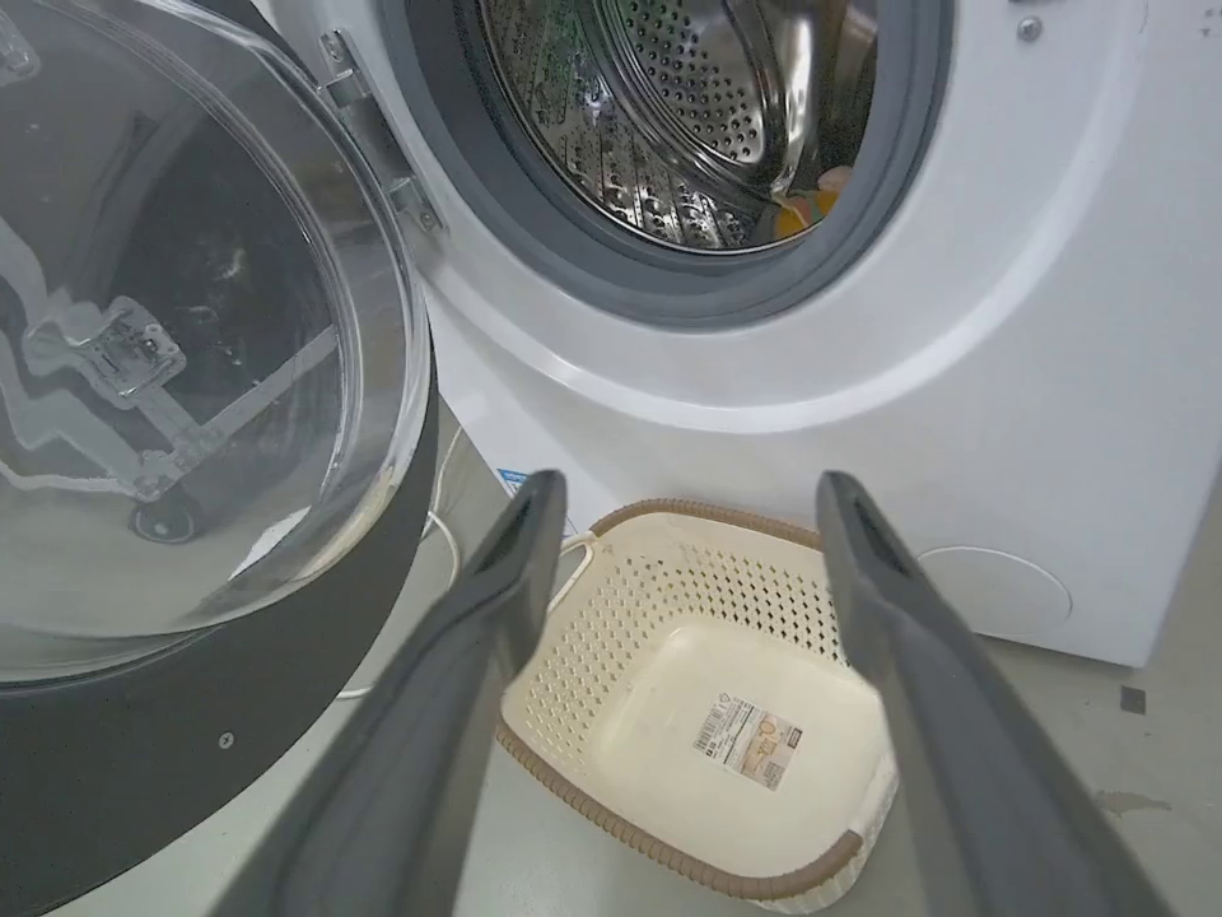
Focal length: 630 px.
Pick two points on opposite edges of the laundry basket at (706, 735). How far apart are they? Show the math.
Real span ≈ 24.6 cm
Edge pixels: (648, 856), (806, 530)
Span in pixels = sqrt((806 - 648)^2 + (856 - 530)^2) = 362 px
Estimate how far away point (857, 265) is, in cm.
35.4
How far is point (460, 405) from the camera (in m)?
0.619
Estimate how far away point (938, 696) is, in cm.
7.1
